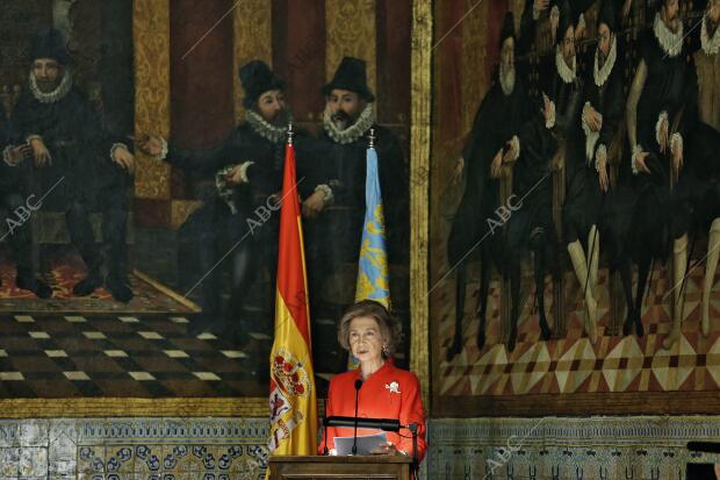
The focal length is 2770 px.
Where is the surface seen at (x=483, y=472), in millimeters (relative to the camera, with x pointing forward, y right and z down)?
(19156, 854, 1605)

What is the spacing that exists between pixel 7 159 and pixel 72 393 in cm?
182

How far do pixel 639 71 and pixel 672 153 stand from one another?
3.12 feet

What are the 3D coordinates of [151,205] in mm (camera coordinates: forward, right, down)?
(20906, -1572, -263)

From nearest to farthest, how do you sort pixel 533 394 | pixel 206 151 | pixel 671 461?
pixel 671 461 < pixel 533 394 < pixel 206 151

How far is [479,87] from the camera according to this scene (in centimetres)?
2028

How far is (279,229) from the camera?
21141mm

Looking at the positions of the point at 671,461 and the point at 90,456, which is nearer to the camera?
the point at 671,461

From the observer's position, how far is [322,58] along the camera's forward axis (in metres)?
21.7

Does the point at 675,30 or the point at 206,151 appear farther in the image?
the point at 206,151

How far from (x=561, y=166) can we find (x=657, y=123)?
215cm

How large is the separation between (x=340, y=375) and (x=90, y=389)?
376 centimetres

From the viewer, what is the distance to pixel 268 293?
2105cm

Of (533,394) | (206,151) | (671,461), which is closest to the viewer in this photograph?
(671,461)

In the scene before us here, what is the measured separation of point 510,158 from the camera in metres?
19.3

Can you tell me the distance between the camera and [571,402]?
56.2 feet

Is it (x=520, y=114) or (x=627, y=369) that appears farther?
(x=520, y=114)

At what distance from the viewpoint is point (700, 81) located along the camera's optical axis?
49.5 feet

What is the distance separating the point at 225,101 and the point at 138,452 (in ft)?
9.62

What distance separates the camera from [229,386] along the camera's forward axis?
20.7m

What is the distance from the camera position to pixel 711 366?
48.1 ft

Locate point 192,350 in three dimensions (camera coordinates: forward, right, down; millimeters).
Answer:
(20687, -1252, 823)

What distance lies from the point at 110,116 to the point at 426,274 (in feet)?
8.80
